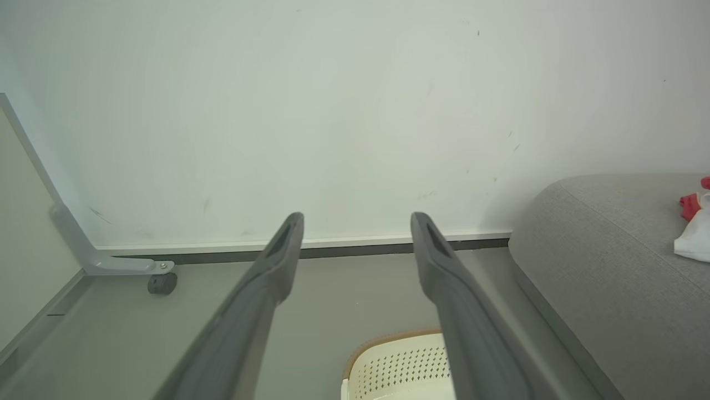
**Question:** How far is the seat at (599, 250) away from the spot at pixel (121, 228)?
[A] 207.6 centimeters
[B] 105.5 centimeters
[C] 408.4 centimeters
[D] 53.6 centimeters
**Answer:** [B] 105.5 centimeters

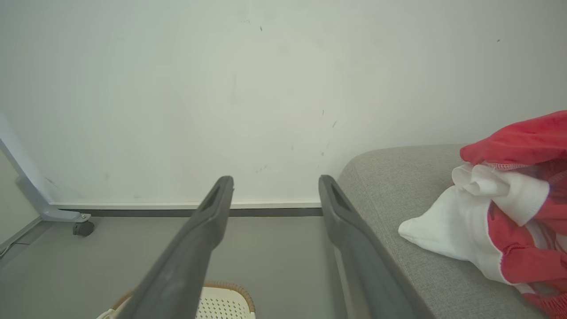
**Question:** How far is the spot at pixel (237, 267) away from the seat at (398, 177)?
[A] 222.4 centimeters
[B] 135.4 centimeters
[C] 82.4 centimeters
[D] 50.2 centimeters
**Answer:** [D] 50.2 centimeters

